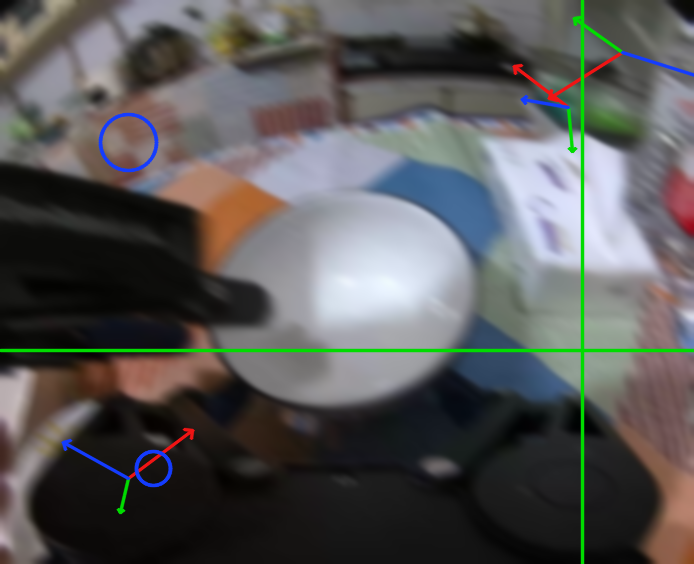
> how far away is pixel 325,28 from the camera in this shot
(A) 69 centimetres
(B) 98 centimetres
B
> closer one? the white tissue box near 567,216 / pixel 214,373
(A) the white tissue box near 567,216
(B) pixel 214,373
A
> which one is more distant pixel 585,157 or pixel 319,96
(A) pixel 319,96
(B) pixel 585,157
A
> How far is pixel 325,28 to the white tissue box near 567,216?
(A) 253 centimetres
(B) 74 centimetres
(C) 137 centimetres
C
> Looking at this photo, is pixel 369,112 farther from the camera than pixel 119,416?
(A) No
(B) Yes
B
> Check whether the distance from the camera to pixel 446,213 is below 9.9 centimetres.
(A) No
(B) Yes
A
